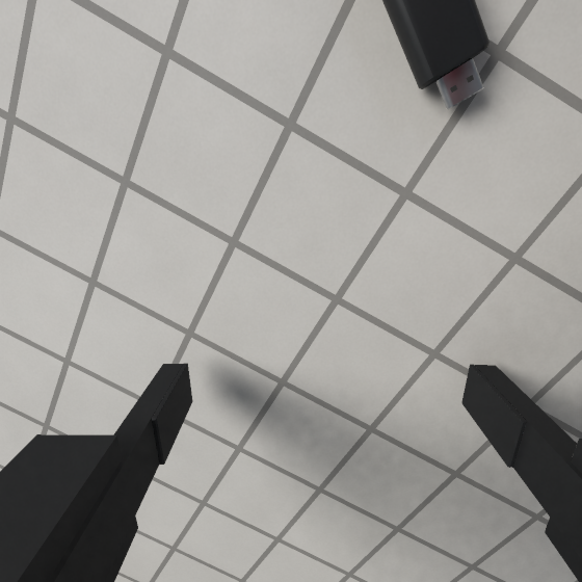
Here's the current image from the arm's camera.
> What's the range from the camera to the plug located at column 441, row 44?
Around 2.7 in.
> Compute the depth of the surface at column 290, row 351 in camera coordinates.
About 4.2 in from the camera.
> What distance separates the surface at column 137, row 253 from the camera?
Approximately 4.0 in.
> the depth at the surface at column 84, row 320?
Roughly 4.4 in from the viewpoint.
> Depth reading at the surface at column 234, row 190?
About 3.6 in from the camera.
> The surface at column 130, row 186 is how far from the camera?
It's 3.7 in away.
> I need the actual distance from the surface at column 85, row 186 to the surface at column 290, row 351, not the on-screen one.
Just about 3.1 in.
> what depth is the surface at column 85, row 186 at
It's 3.8 in away.
